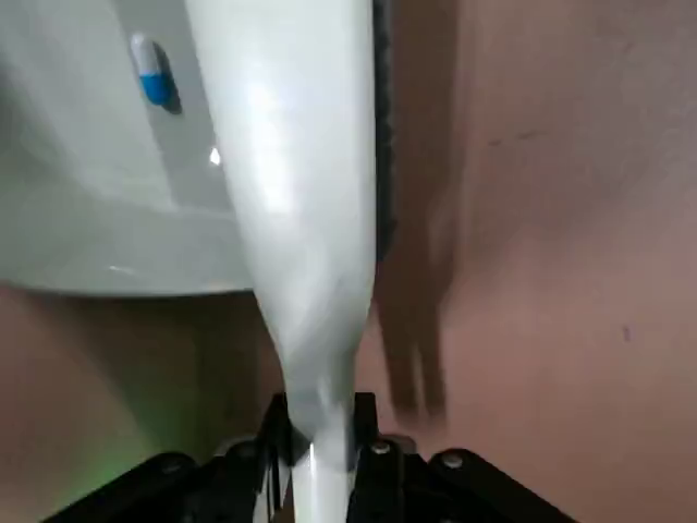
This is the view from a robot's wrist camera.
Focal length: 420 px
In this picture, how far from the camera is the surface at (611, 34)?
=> 12.7 cm.
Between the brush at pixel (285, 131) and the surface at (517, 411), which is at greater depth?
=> The surface at (517, 411).
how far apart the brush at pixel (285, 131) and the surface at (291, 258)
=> 3.1 cm.
